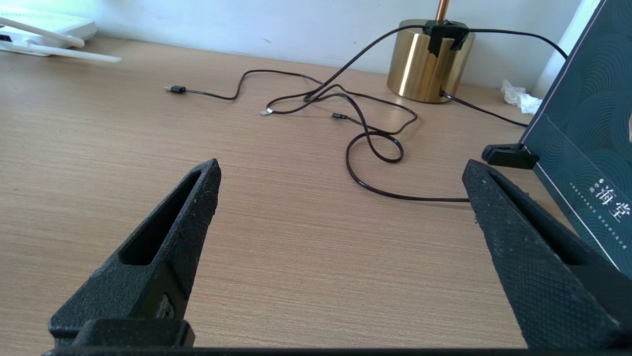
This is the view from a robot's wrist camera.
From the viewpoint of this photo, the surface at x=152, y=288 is 6.7 cm away.
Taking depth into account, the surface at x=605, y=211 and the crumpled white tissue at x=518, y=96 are 31.4 cm apart.
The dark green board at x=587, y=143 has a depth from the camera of 32.5 cm.
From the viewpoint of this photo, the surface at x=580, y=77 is 34.4 cm away.
